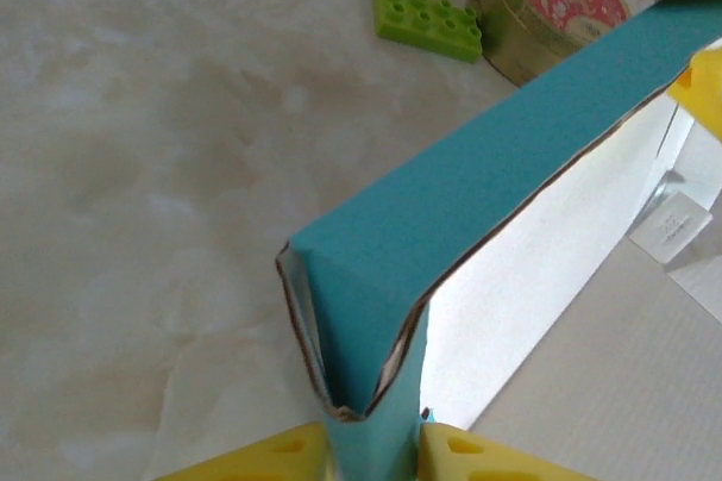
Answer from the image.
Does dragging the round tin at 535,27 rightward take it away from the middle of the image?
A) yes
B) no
A
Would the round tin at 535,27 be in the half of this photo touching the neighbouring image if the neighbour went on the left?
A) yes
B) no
B
